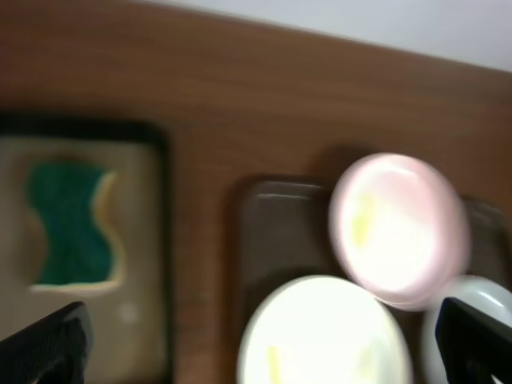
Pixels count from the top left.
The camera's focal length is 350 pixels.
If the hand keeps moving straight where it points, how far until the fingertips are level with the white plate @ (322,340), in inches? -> 8.0 inches
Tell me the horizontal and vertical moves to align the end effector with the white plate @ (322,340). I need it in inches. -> right 2.4 inches, then down 9.4 inches
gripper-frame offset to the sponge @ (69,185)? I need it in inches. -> left 7.1 inches, then down 2.4 inches, then forward 8.7 inches
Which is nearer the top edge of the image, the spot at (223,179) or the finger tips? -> the spot at (223,179)
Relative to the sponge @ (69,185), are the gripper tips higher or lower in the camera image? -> lower
